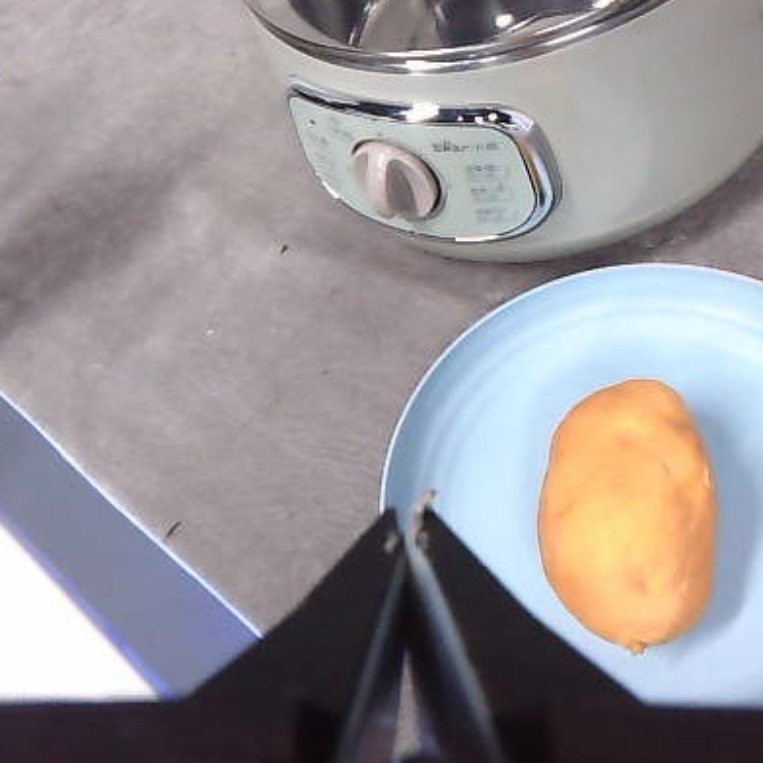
true width of the orange-brown potato - 5.8 centimetres
physical length of the orange-brown potato - 9.2 centimetres
the orange-brown potato depth estimate - 28.8 centimetres
